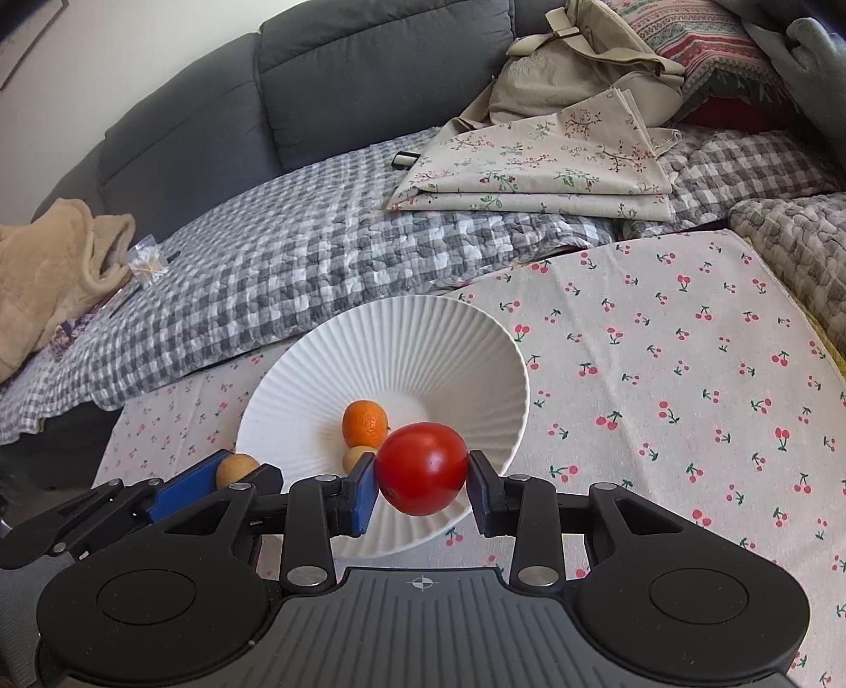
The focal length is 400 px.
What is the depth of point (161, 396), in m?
0.437
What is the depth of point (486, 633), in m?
0.045
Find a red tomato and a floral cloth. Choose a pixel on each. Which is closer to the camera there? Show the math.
Red tomato: pixel (421, 462), depth: about 12.3 cm
Floral cloth: pixel (588, 159), depth: about 38.2 cm
Compare the depths: 12.3 < 38.2
Closer to the camera: red tomato
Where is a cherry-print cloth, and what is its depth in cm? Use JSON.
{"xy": [680, 378], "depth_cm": 23.8}
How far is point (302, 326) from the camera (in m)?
0.399
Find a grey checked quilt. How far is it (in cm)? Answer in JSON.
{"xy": [306, 247], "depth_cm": 42.9}
